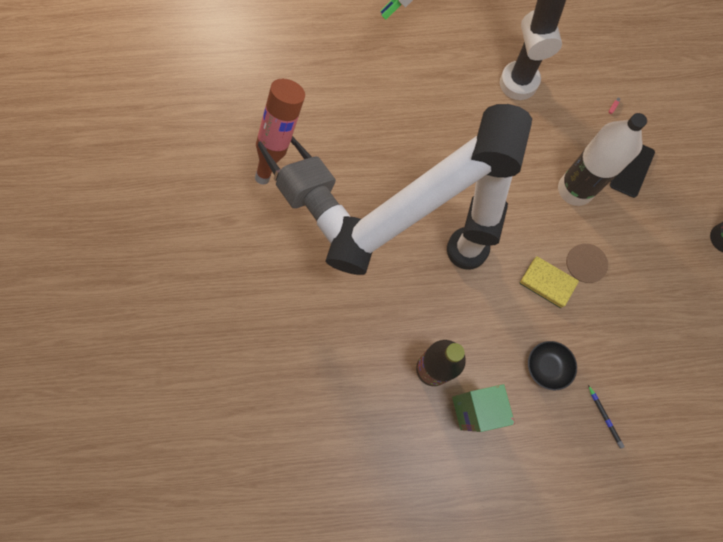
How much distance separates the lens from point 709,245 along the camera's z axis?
4.191 feet

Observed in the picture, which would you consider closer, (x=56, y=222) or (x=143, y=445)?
(x=143, y=445)

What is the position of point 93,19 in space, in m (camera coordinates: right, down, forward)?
(-0.711, -0.667, 1.449)

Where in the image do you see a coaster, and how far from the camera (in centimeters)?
(587, 263), 126.2 centimeters

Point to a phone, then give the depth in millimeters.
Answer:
(633,173), 1318 millimeters

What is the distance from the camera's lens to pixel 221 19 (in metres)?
1.448

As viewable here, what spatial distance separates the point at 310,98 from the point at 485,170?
2.355 feet

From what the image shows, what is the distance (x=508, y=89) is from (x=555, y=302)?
21.42 inches

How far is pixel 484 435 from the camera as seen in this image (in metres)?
1.164

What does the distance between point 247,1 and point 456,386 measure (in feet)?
3.733

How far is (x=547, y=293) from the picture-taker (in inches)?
48.02

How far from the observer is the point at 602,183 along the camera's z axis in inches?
46.56

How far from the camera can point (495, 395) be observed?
0.982m

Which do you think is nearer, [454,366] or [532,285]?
[454,366]

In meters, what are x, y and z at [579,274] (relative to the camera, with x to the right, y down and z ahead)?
(0.502, 0.008, 1.255)

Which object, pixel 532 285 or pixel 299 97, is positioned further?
pixel 532 285

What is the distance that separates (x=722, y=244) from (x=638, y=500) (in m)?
0.605

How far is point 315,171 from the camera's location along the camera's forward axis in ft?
3.170

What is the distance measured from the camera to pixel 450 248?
1239 mm
